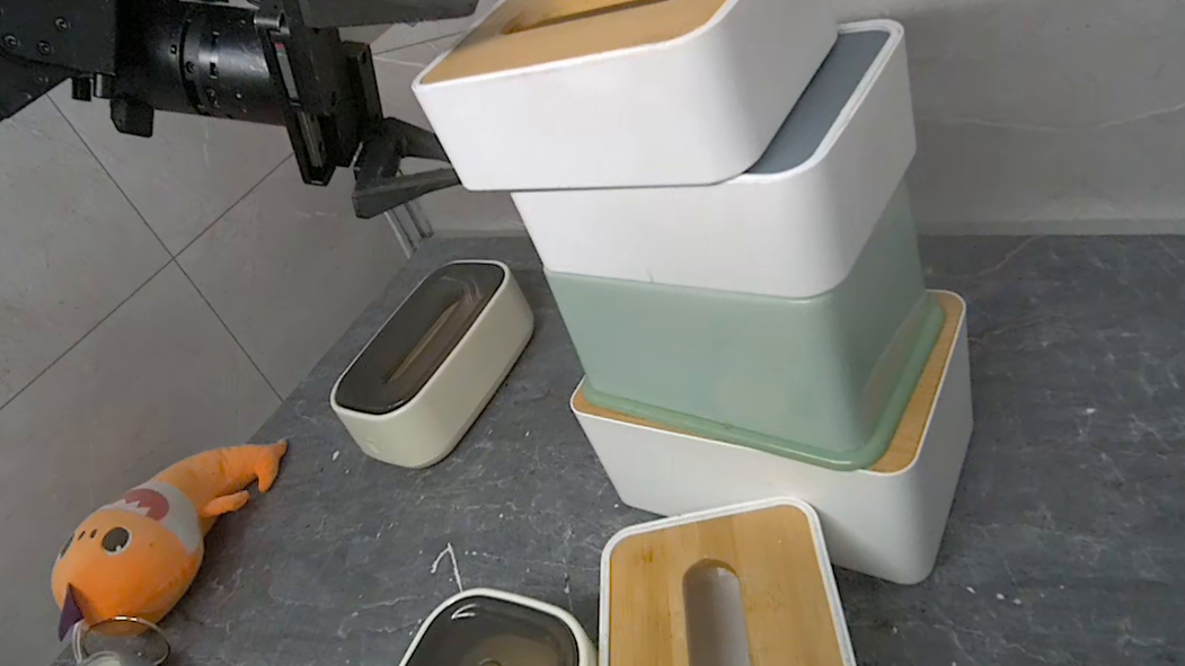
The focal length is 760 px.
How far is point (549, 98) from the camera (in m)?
0.336
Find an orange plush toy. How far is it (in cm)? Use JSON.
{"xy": [127, 565], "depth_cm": 61.9}
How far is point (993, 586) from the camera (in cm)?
40.3
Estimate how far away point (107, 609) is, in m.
0.613
